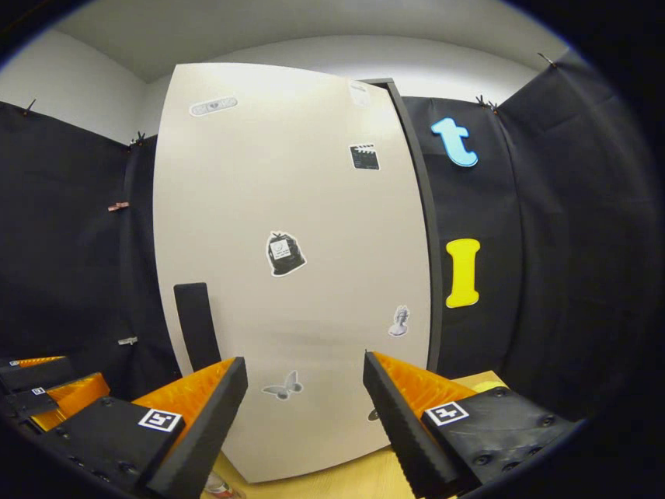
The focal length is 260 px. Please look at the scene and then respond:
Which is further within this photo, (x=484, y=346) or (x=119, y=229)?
(x=484, y=346)

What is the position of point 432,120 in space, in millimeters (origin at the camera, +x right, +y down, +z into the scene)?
(456, -622, 883)

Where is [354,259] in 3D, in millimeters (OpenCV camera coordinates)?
(27, 13, 303)

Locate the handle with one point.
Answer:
(198, 325)

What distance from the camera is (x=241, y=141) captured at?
0.819ft

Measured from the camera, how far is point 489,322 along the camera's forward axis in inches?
35.24

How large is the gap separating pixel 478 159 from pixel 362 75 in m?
0.750

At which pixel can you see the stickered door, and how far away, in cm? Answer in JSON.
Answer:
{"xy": [296, 271], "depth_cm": 27.5}

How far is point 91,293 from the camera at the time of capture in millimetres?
664

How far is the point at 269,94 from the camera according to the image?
0.264 metres

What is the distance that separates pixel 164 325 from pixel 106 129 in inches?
45.76

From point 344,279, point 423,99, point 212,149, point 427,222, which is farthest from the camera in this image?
point 423,99

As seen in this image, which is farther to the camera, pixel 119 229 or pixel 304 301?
pixel 119 229

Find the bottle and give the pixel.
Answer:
(221, 490)

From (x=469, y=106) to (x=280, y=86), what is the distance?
3.595 ft

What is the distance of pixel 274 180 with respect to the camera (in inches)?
10.47

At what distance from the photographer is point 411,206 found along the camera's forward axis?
1.119 feet

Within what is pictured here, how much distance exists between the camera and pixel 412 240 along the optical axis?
0.339 metres

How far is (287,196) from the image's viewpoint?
272mm

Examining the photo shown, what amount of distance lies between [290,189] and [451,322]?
3.127ft
